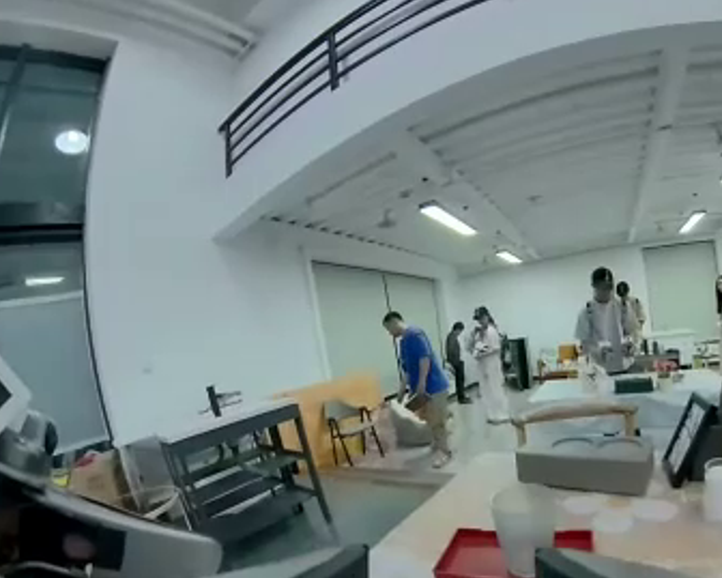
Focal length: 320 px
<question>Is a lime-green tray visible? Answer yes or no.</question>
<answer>no</answer>
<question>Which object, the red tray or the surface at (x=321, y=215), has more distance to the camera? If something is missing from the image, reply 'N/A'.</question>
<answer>the surface at (x=321, y=215)</answer>
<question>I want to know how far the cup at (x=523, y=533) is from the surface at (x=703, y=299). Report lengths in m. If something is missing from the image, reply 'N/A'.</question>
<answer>approx. 6.17 m</answer>
